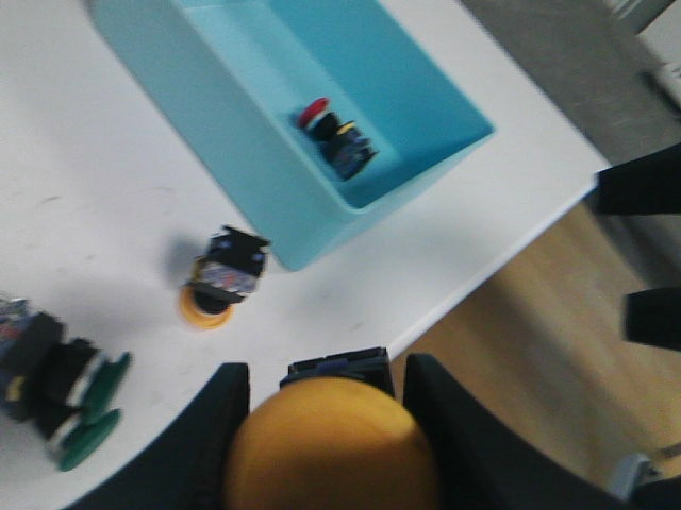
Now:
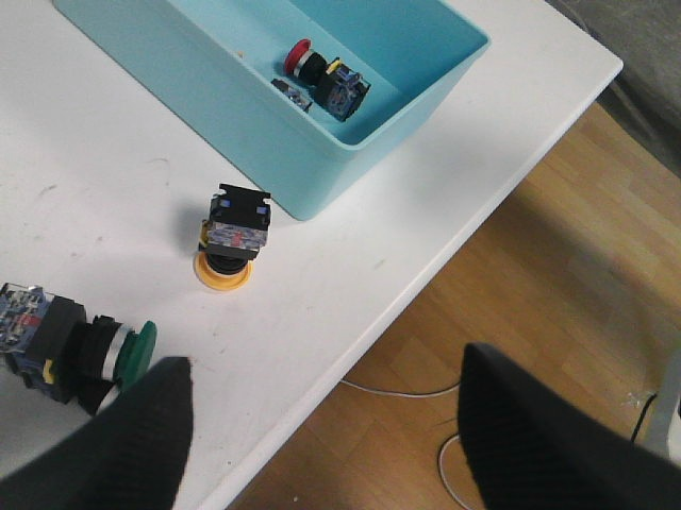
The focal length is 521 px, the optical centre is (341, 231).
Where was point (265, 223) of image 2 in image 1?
[258, 270]
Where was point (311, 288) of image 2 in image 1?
[288, 340]
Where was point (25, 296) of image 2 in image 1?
[6, 307]
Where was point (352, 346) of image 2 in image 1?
hidden
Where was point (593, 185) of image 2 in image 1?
[562, 276]
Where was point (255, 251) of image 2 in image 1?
[242, 296]
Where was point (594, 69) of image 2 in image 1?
[581, 173]
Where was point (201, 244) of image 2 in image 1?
[189, 280]
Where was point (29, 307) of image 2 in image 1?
[11, 319]
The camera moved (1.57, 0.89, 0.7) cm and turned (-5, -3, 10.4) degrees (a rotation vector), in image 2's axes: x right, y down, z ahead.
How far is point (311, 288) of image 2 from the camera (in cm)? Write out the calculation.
In image 1: (288, 340)
Lens distortion: small
Corrected for the turn = (288, 340) rotated by (5, 3, -10.4) degrees = (332, 298)
Parallax in x = 332 - 311 = 21 px
Pixels from centre = 332 - 341 = -9 px
Depth = (focal length * move right - pixels from centre * move ahead) / parallax = (521 * 1.57 - (-9) * 0.7) / 21 = (817.97 - (-6.3)) / 21 = 824.27 / 21 = 39.3 cm
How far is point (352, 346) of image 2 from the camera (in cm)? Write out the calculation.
In image 1: hidden, so can't triangulate
Depth by eye ≈ 37.1 cm
